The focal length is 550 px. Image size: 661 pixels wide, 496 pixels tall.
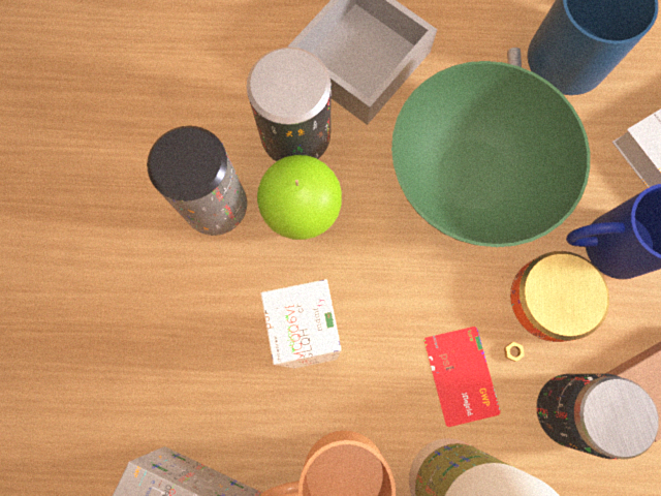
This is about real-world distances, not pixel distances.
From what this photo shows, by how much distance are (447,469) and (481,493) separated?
7.7 centimetres

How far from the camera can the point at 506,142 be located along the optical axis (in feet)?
1.90

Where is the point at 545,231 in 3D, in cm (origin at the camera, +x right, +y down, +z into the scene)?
(19.3, -1.4, 49.7)

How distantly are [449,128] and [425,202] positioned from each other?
0.295 feet

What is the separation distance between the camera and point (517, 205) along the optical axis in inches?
22.11

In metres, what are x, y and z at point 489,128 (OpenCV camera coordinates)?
(0.167, -0.126, 0.582)

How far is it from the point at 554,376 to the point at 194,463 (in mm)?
348

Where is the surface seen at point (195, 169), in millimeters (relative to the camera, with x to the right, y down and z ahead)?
(-110, -64, 451)

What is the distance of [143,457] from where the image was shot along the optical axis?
1.490ft

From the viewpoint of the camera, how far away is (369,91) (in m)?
0.60

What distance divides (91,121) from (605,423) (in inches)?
22.32

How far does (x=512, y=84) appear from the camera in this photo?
0.55 meters

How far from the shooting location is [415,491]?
18.49 inches

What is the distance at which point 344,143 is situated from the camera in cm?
58.8

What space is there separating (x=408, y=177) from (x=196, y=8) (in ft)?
1.02

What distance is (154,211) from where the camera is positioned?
1.872ft

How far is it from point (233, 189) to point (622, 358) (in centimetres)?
40.6

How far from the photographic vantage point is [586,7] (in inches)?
23.15
